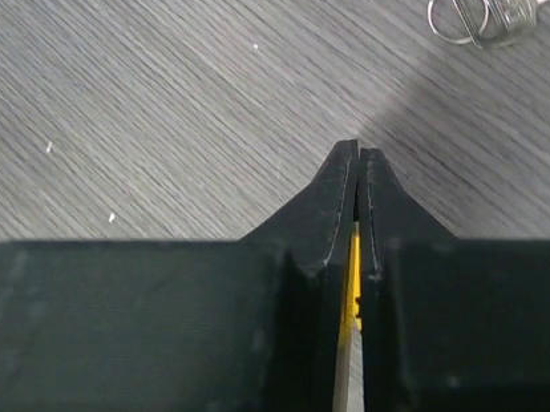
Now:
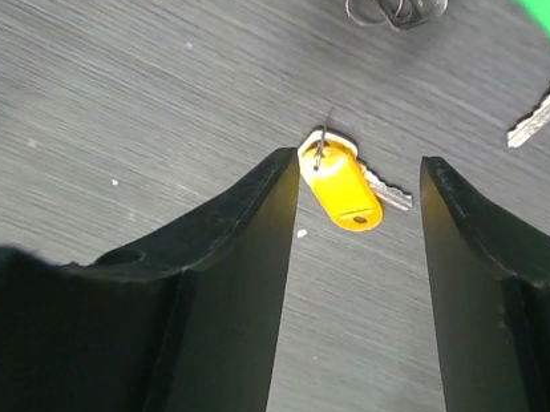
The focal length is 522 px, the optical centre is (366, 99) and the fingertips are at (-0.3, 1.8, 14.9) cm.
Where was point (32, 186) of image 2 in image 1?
[20, 209]
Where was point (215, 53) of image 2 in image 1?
[279, 59]
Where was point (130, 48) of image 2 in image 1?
[196, 44]
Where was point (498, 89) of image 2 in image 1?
out of view
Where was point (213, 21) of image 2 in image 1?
[288, 23]
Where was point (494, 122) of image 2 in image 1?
out of view
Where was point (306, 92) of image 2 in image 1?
[363, 118]
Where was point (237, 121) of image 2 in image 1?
[277, 148]
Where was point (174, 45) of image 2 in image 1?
[240, 45]
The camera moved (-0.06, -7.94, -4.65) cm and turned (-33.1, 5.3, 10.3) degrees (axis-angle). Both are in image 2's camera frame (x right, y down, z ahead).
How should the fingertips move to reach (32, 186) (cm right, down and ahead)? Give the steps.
In image 1: (20, 209)
Lens distortion: small
With the camera's turn undone = (20, 209) rotated by (33.1, -5.3, -10.3) degrees = (-61, -32)
Disparity in y = -32 − 186 = -218 px
Pixels from centre = -32 − 99 = -131 px
Depth = (focal length × move down − pixels from centre × move ahead) / disparity = (522 × (-7.94) − (-131) × (-4.65)) / (-218) = (-4144.68 − 609.15) / (-218) = -4753.83 / (-218) = 21.8 cm
Right of the camera ≈ -14.1 cm
Down from the camera ≈ 3.7 cm
Offset = (right, down, depth) − fingertips = (-14.1, 3.7, 21.8) − (-0.3, 1.8, 14.9) = (-13.8, 1.9, 6.9) cm
Between the fingers? no
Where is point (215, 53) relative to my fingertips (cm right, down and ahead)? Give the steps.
In image 1: (279, 59)
Lens distortion: small
With the camera's turn undone = (279, 59) rotated by (33.1, -5.3, -10.3) degrees = (159, -276)
Disparity in y = -276 − 53 = -329 px
Pixels from centre = -276 − 99 = -375 px
Depth = (focal length × move down − pixels from centre × move ahead) / disparity = (522 × (-7.94) − (-375) × (-4.65)) / (-329) = (-4144.68 − 1743.75) / (-329) = -5888.43 / (-329) = 17.9 cm
Right of the camera = (x − centre x) × depth / focal length = (215 − 366) × 17.9 / 522 = -5.2 cm
Down from the camera = (y − centre y) × depth / focal length = (53 − 99) × 17.9 / 522 = -1.6 cm
Offset = (right, down, depth) − fingertips = (-5.2, -1.6, 17.9) − (-0.3, 1.8, 14.9) = (-4.9, -3.4, 3.0) cm
Between the fingers? no
